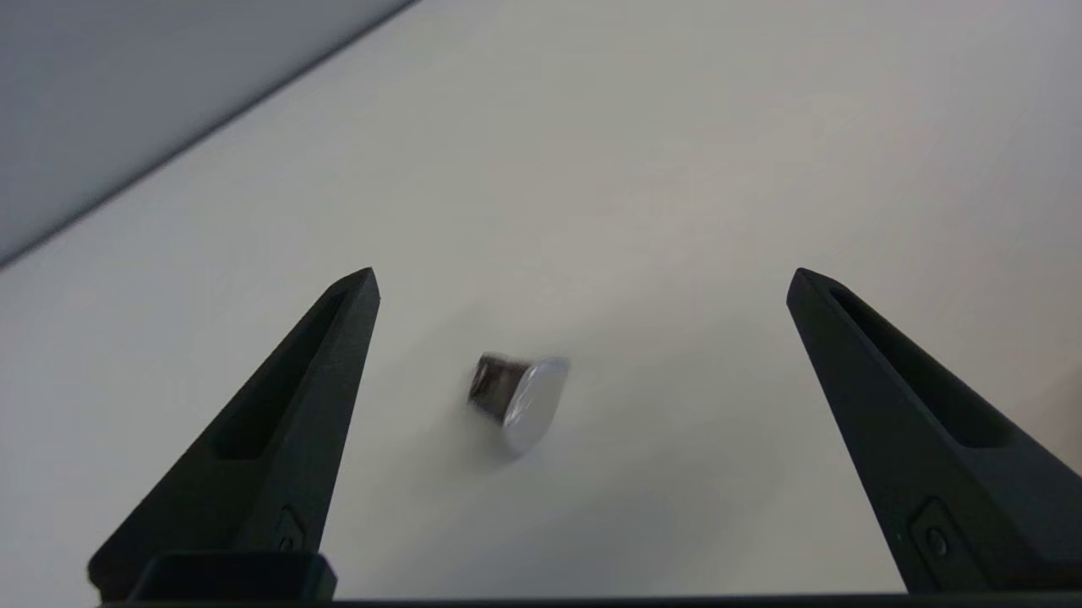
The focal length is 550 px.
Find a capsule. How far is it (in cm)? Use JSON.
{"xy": [517, 399], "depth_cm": 18.1}
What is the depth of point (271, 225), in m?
0.22
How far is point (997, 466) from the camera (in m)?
0.07
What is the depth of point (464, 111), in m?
0.23
